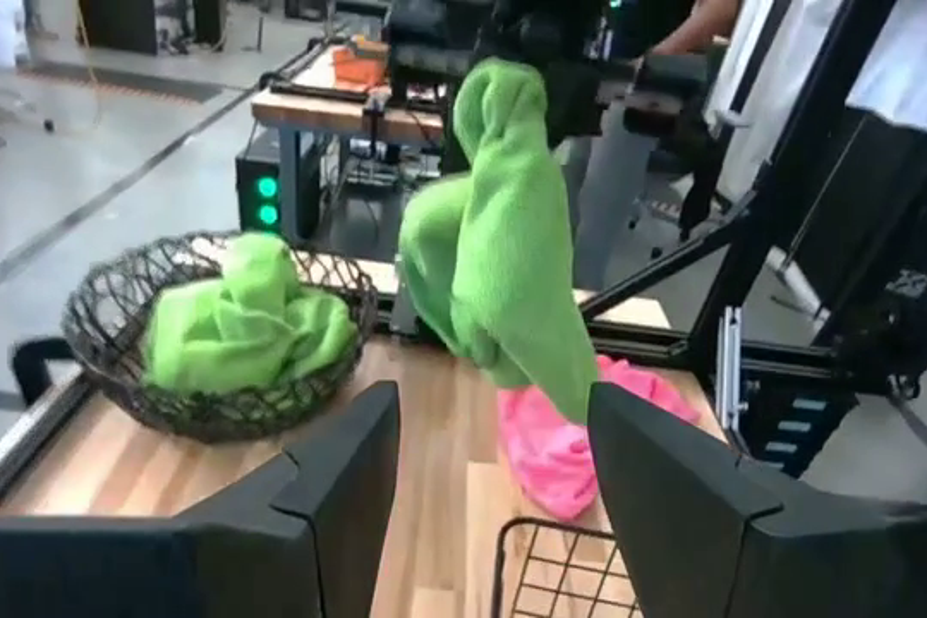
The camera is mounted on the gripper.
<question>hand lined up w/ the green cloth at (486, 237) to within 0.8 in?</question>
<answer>yes</answer>
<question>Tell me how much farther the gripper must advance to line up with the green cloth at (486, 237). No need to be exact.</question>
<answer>18 cm</answer>
